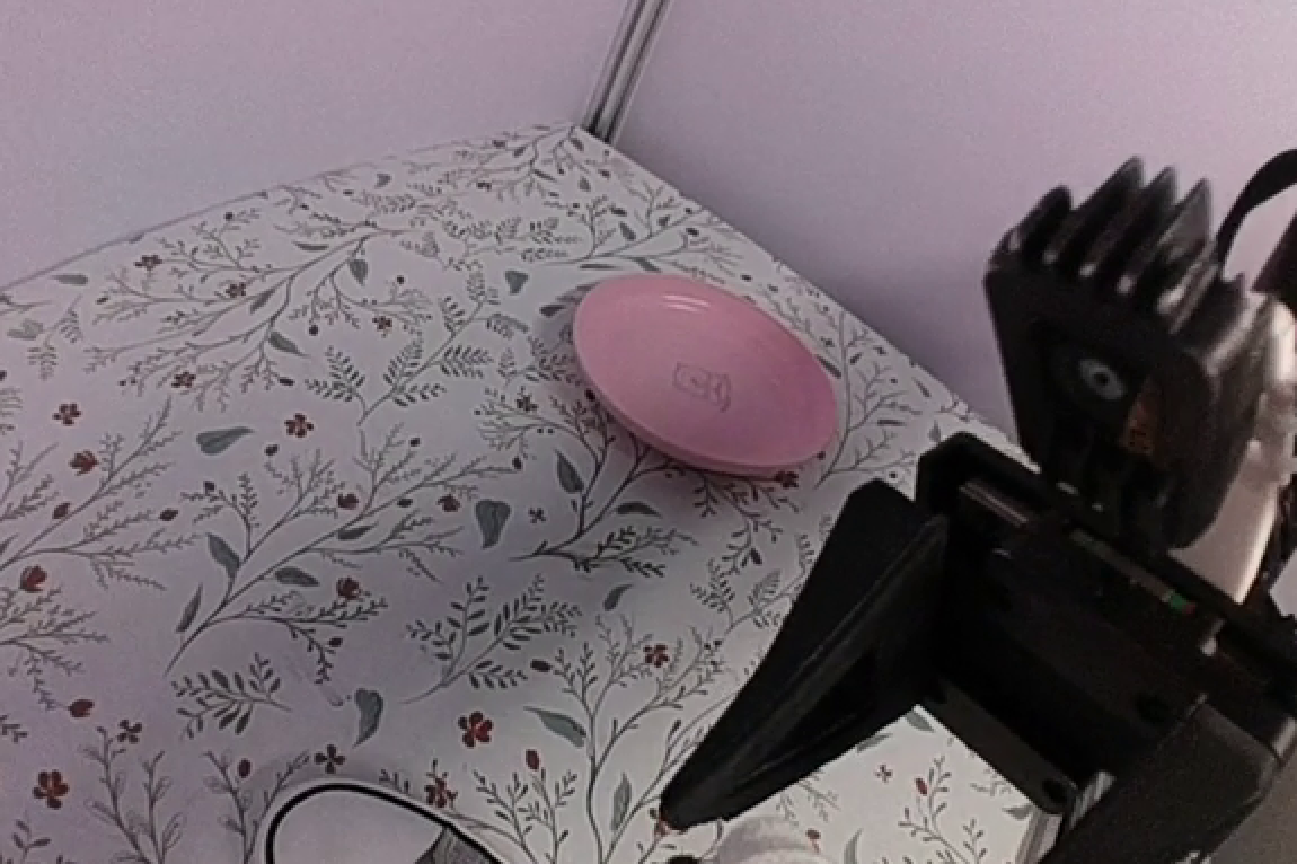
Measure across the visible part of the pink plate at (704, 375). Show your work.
Physical size ≈ 19.4 cm
Opposite edges: (578, 313), (830, 439)
Size in pixels = √((830 - 578)² + (439 - 313)²) = 282 px
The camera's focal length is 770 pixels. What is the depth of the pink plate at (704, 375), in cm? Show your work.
Distance from the camera = focal length · physical size / size in pixels = 770 · 19.4 / 282 = 53.0 cm
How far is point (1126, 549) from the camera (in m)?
0.144
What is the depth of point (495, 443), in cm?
44.1
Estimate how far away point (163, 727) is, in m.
0.260
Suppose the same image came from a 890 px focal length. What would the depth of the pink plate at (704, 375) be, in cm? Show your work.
Distance from the camera = focal length · physical size / size in pixels = 890 · 19.4 / 282 = 61.2 cm
